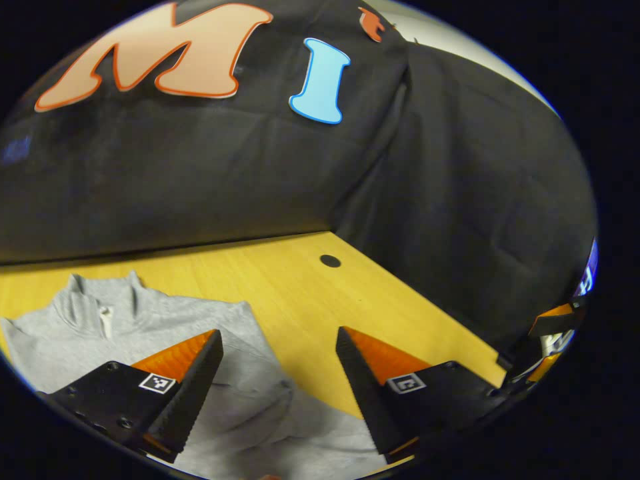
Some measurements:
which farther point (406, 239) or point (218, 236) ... Point (406, 239)
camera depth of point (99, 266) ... 195 millimeters
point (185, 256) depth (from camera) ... 307 millimeters
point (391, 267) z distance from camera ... 637 millimeters
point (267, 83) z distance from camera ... 250 millimeters
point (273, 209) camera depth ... 386 millimeters
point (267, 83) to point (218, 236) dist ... 316 millimeters
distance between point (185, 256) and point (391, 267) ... 563 millimeters
